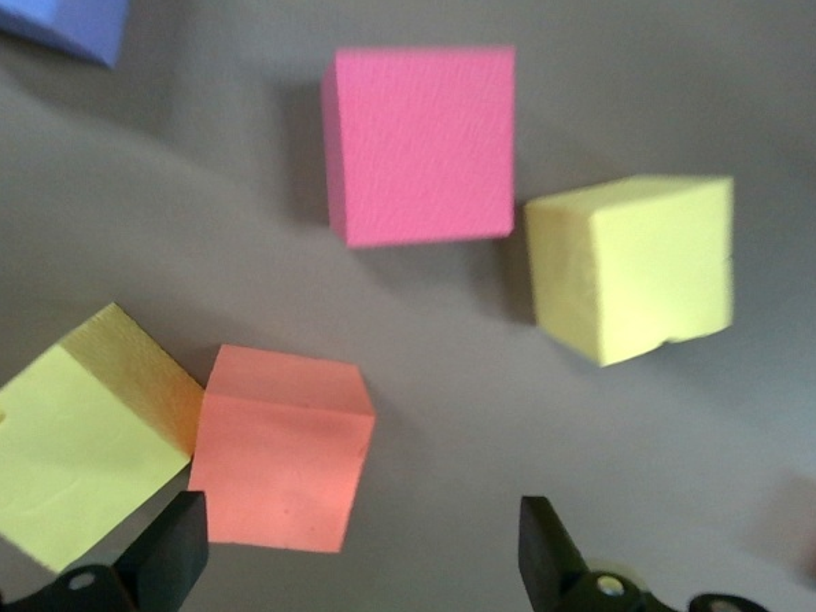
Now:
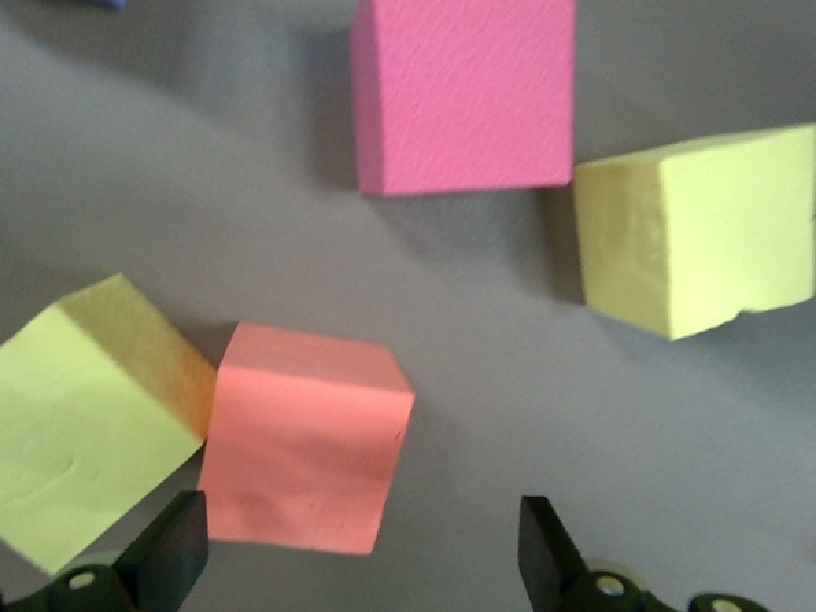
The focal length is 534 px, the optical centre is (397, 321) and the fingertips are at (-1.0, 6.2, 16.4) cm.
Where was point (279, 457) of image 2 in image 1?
[257, 470]
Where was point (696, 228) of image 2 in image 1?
[623, 271]
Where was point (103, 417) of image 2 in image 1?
[102, 438]
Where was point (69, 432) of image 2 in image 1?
[73, 452]
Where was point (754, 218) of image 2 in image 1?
[676, 261]
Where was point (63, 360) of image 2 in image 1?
[67, 390]
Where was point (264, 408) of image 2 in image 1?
[243, 428]
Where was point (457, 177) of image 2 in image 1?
[411, 231]
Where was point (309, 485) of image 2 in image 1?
[283, 493]
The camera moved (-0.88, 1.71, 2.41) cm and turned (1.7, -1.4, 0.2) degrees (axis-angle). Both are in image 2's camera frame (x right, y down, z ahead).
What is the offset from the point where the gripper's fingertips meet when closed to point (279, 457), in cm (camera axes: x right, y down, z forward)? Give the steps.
In image 1: (257, 470)
Lens distortion: small
With the camera's turn undone = (257, 470) rotated by (-1.7, 1.4, -0.2) degrees = (270, 487)
Disparity in y = 487 - 457 = 30 px
Pixels from centre = 487 - 321 = 166 px
Depth = (focal length * move down - pixels from centre * move ahead) / disparity = (534 * 1.71 - 166 * 2.41) / 30 = (913.14 - 400.06) / 30 = 513.08 / 30 = 17.1 cm
Right of the camera = (x - centre x) * depth / focal length = (279 - 397) * 17.1 / 534 = -3.8 cm
Down from the camera = (y - centre y) * depth / focal length = (457 - 321) * 17.1 / 534 = 4.4 cm
From the fingertips = (right, down, depth) - fingertips = (-3.8, 4.4, 17.1) - (-1.0, 6.2, 16.4) = (-2.8, -1.8, 0.7) cm
Would the fingertips close on that exact spot? no
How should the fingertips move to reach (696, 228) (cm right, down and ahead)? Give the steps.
In image 1: (623, 271)
Lens distortion: small
With the camera's turn undone = (623, 271) rotated by (-1.7, 1.4, -0.2) degrees = (638, 286)
Disparity in x = 638 - 696 = -58 px
Pixels from centre = 638 - 397 = 241 px
Depth = (focal length * move right - pixels from centre * move ahead) / disparity = (534 * (-0.88) - 241 * 2.41) / (-58) = (-469.92 - 580.81) / (-58) = -1050.73 / (-58) = 18.1 cm
Right of the camera = (x - centre x) * depth / focal length = (696 - 397) * 18.1 / 534 = 10.1 cm
Down from the camera = (y - centre y) * depth / focal length = (228 - 321) * 18.1 / 534 = -3.2 cm
From the fingertips = (right, down, depth) - fingertips = (10.1, -3.2, 18.1) - (-1.0, 6.2, 16.4) = (11.1, -9.4, 1.7) cm
Would the fingertips close on that exact spot? no
